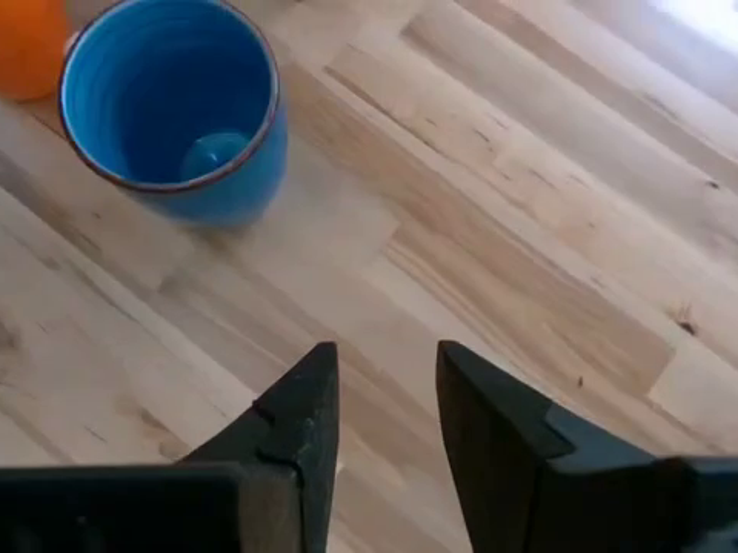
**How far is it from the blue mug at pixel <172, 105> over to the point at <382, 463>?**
21.8 cm

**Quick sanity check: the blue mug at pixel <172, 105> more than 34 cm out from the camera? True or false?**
false

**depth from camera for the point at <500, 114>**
31.0 cm

